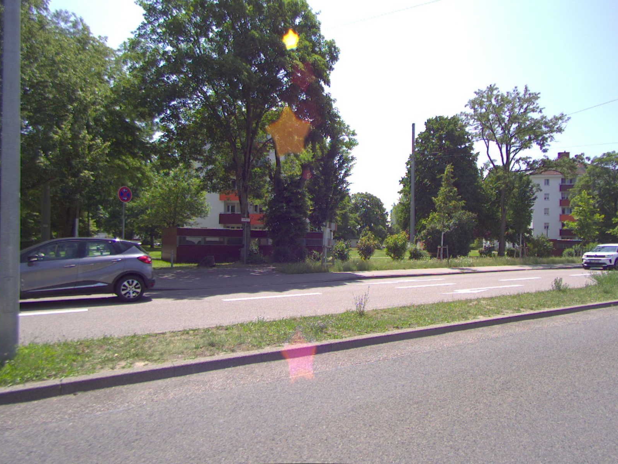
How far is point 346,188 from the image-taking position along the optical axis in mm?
19371

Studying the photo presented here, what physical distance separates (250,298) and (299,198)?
52.5 ft

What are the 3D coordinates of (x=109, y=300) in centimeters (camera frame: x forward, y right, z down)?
(874, -460, 152)

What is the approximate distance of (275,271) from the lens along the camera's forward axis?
666 inches

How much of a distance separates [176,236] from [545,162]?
3198 cm

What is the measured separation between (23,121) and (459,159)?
37156mm

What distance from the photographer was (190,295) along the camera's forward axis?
9.77 meters

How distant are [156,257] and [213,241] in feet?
51.8

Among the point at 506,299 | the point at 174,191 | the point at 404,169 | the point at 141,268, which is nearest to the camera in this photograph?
the point at 506,299

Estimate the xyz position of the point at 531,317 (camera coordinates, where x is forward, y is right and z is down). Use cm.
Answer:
(718, 420, 155)

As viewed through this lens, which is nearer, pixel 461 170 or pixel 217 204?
pixel 461 170

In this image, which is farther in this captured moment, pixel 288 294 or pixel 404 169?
pixel 404 169

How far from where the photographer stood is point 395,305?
7599mm

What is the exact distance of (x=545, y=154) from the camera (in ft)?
118

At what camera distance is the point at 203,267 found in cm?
1781

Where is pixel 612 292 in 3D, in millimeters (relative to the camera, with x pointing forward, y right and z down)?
(10143, 8097, 1541)

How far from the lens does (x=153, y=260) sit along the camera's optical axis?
9653 mm

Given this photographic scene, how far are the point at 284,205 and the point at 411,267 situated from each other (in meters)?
8.62

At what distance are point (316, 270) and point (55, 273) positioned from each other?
1082 cm

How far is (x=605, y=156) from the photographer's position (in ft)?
165

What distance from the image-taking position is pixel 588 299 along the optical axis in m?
8.93

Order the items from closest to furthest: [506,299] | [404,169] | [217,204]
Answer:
[506,299]
[404,169]
[217,204]

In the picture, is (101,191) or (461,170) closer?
(101,191)
